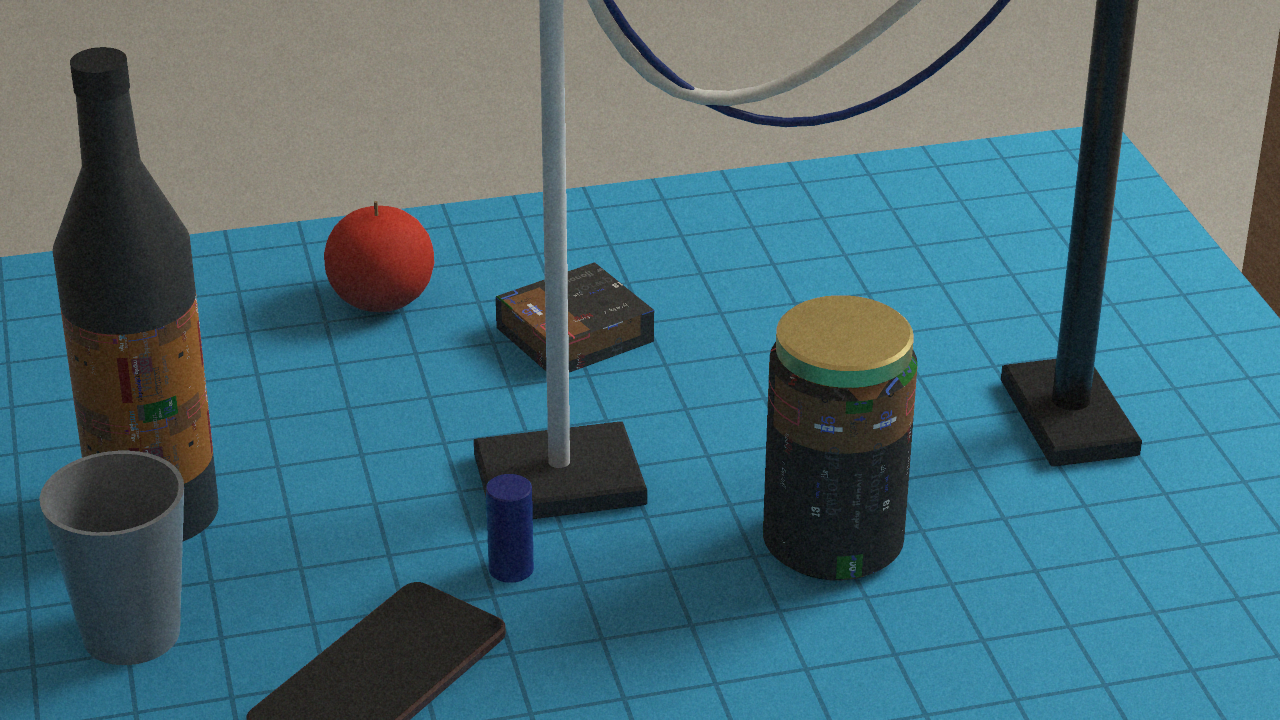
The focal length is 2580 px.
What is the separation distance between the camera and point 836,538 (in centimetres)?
147.1

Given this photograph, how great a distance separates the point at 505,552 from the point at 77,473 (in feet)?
0.802

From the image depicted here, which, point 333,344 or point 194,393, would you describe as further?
point 333,344

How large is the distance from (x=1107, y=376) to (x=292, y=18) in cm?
274.7

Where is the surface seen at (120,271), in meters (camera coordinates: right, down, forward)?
(-0.285, -0.048, 1.414)

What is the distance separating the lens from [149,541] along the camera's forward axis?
1.380 m

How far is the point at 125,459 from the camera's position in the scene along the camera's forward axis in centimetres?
142.9

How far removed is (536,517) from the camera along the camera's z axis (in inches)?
60.64

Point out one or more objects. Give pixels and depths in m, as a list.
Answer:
- box [592, 318]: 1.679 m
- bottle [131, 297]: 1.423 m

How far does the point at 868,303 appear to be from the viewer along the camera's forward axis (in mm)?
1465

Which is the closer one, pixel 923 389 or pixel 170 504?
pixel 170 504

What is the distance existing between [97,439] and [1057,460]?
577mm

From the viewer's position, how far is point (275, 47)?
412.9 cm

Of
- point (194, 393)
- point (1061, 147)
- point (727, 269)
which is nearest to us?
point (194, 393)

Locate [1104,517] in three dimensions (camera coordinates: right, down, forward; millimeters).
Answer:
(278, 94, 1546)

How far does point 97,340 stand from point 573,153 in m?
2.431

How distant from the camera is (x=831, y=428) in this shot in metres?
1.429

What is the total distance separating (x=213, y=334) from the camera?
1709mm
